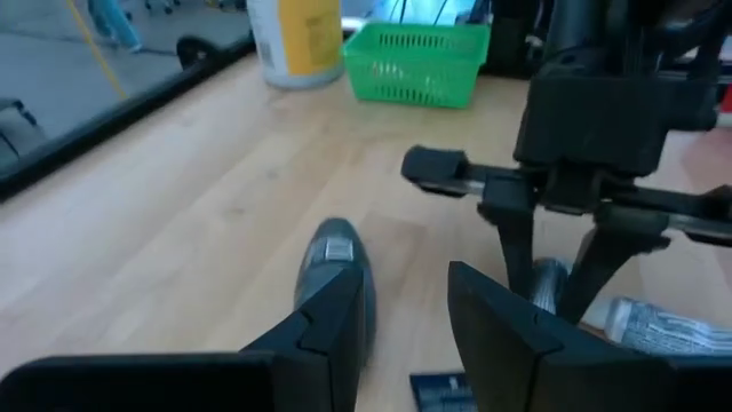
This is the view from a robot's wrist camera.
**Is the point at (479, 393) further back in the scene than the dark oblong gadget at (332, 258)? Reply YES or NO.**
NO.

**Is the point at (261, 73) further back in the scene than the point at (335, 377)? Reply YES or NO.**
YES.

**Is the point at (391, 160) further back in the scene than the point at (309, 98)? Reply YES or NO.**
NO.

